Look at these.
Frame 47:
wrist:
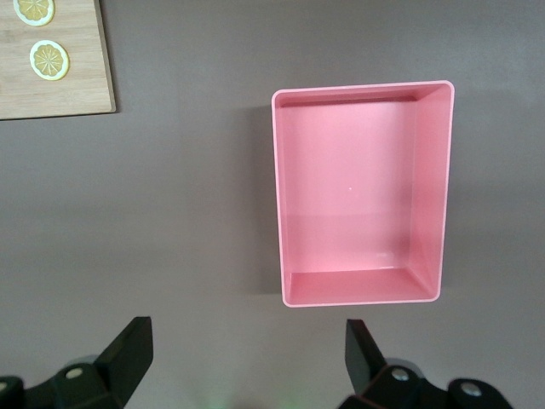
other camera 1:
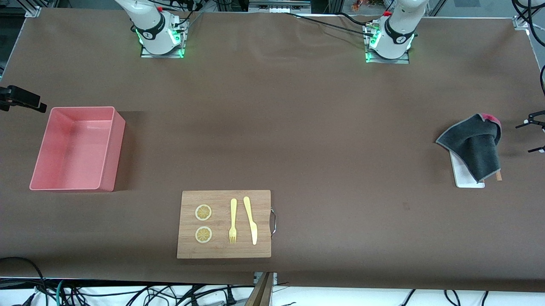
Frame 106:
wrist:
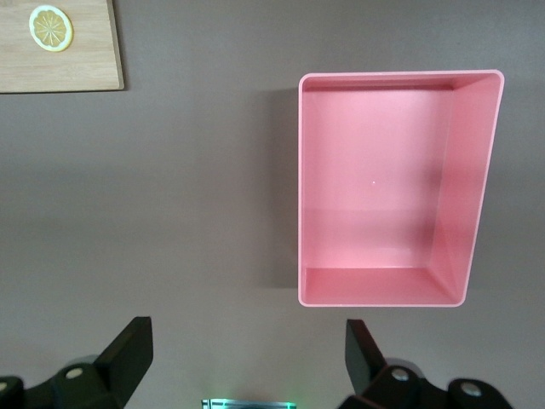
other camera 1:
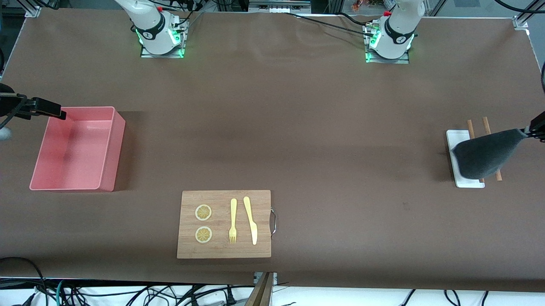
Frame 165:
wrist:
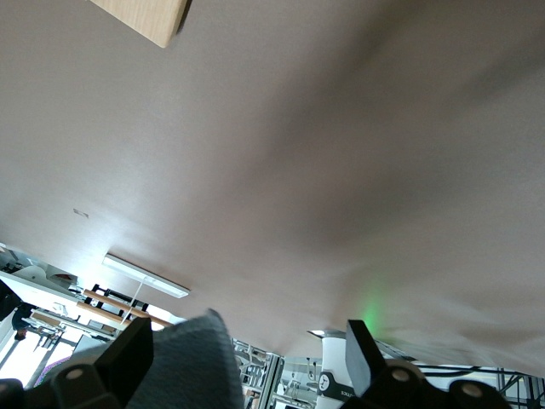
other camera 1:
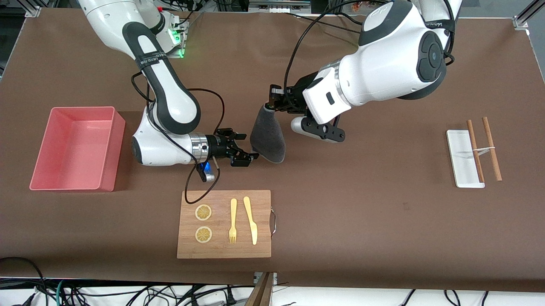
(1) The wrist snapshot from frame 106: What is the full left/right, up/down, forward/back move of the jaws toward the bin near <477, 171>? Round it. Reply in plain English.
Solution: My fingers reach the bin near <477, 171> once I move 28 cm to the right, 7 cm up and 27 cm forward.
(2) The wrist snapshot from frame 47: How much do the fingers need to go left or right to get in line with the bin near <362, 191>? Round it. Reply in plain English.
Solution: The side-to-side move that centers the gripper on the bin near <362, 191> is 16 cm to the right.
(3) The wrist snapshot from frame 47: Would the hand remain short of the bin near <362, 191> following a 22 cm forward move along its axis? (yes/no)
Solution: Yes.
